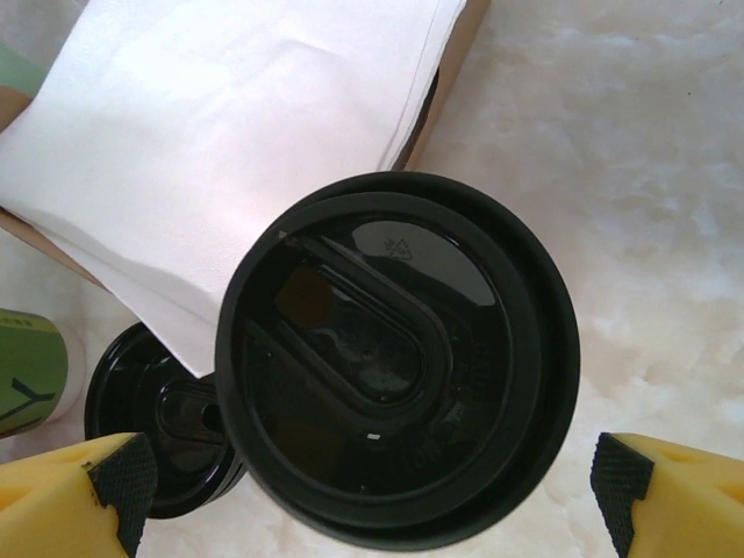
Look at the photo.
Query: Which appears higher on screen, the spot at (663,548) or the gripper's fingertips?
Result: The gripper's fingertips
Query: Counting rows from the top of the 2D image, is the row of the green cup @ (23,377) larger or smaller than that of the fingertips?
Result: Smaller
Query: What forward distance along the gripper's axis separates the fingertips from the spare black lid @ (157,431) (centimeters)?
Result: Approximately 10.6 centimeters
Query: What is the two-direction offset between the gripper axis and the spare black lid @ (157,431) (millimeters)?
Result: Left: 109 millimeters / down: 94 millimeters
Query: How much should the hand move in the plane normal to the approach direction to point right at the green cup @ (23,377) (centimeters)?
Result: Left: 17.2 centimeters / down: 6.6 centimeters
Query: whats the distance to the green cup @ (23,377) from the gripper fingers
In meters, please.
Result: Approximately 0.216 meters
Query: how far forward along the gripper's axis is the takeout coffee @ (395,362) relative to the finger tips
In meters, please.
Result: Approximately 0.013 meters
